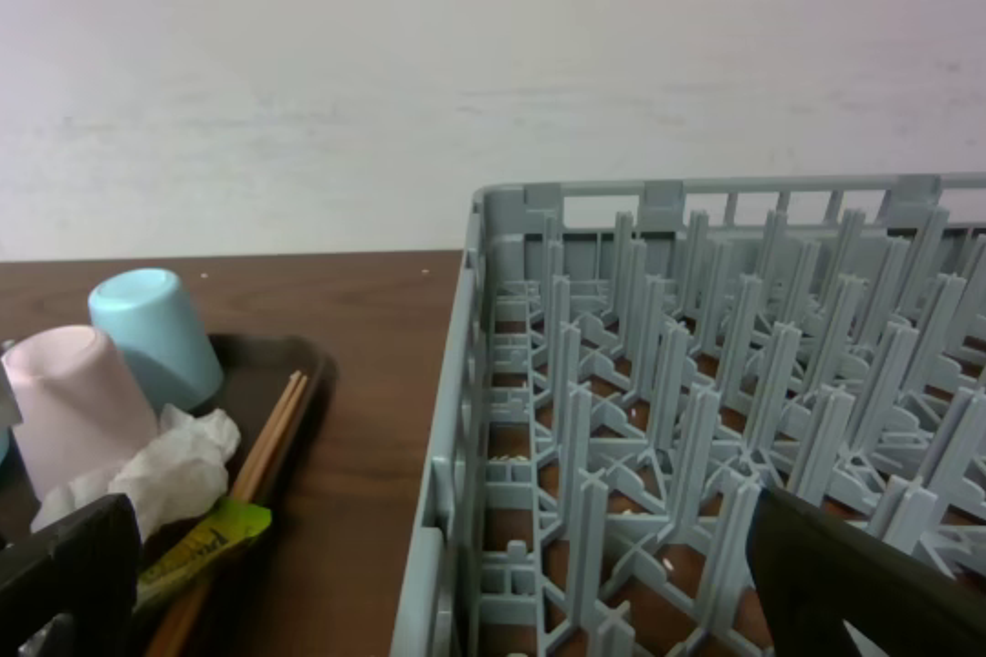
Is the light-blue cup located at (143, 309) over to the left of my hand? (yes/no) Yes.
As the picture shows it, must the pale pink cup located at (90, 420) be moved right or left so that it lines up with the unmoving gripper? Right.
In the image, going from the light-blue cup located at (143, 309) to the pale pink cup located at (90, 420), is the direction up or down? Down.
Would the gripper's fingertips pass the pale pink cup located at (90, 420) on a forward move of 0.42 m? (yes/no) Yes.
